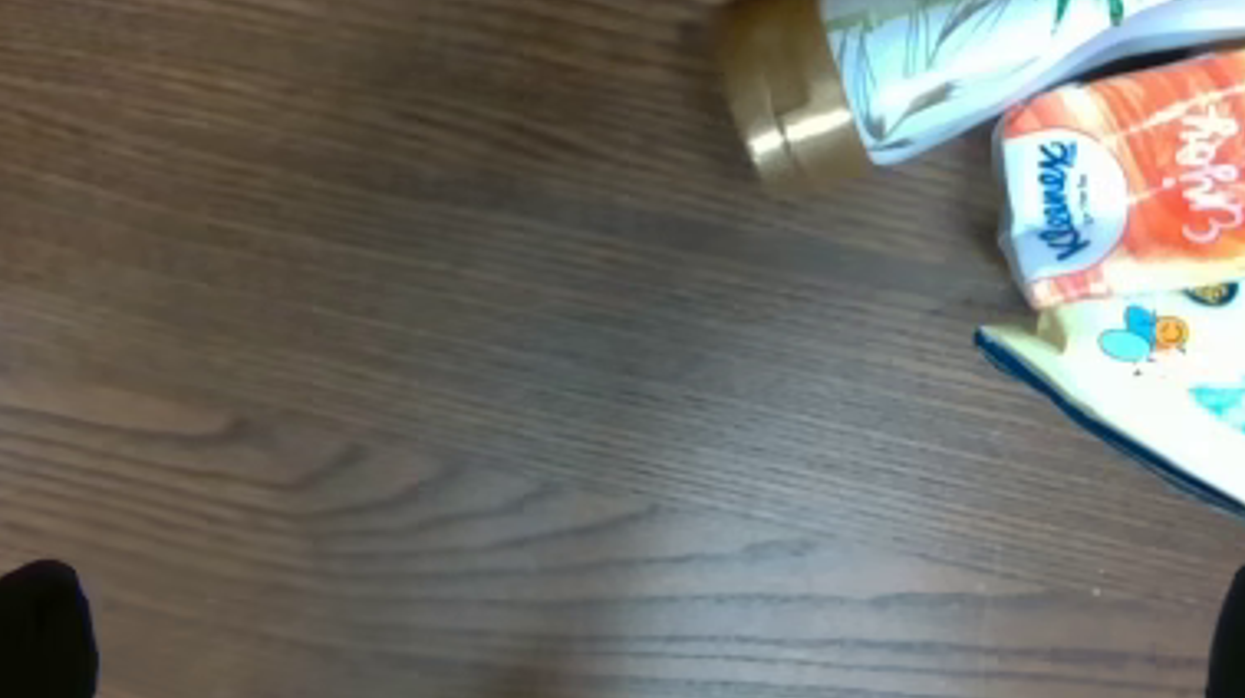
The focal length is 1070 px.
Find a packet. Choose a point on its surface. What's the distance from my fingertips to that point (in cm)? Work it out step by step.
Where the fingertips would meet: at (621, 625), depth ≈ 9.5 cm
Packet: at (1197, 176), depth ≈ 23.3 cm
Forward = object depth - fingertip depth = 23.3 - 9.5 = 13.8 cm
Right of the fingertips ≈ 12.5 cm
Down from the fingertips ≈ -4.9 cm
Total distance = sqrt(forward^2 + right^2 + down^2) = sqrt(13.8^2 + 12.5^2 + (-4.9)^2) = 19.3 cm
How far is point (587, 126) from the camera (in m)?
0.293
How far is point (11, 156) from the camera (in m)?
0.320
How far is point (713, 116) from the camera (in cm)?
28.7
